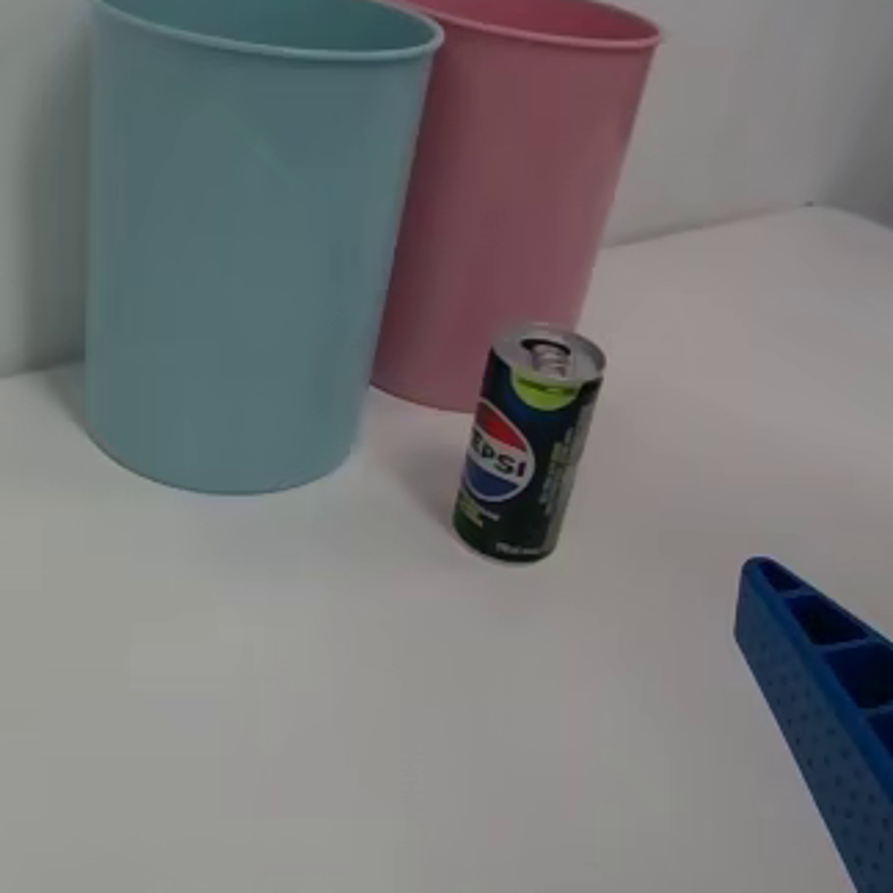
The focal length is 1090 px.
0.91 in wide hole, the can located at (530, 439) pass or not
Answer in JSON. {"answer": false}
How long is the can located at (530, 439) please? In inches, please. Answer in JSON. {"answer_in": 4.3}
